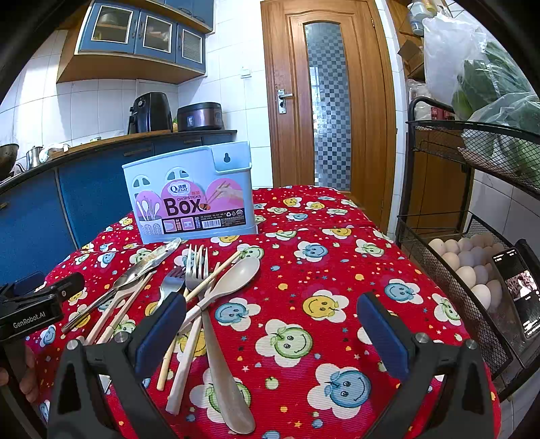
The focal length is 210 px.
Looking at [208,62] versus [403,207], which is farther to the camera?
[208,62]

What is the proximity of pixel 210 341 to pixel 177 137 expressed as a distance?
102.0cm

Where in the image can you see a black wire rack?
(433,269)

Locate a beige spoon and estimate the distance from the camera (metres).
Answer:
(233, 280), 0.193 metres

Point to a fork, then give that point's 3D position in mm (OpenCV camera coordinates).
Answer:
[197,267], at (-81, 36, 218)

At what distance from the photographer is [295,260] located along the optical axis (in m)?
0.225

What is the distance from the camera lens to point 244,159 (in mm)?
293

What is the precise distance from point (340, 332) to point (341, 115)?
54.35 inches

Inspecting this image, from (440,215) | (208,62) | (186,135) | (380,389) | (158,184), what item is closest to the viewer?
(380,389)

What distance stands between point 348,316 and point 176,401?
138 mm

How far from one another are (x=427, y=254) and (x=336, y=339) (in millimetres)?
273

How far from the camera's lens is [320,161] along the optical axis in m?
1.319

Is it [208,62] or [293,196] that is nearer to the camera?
[293,196]

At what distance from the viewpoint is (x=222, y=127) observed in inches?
51.06

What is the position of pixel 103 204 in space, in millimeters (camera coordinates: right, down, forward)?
(-595, -106, 554)

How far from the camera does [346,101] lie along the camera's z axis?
3.561 feet

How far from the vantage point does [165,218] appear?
0.877 feet

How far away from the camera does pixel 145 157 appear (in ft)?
2.341

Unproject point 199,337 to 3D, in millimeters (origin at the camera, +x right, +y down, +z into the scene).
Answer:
(-56, 80, 142)

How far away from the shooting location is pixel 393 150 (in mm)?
1121
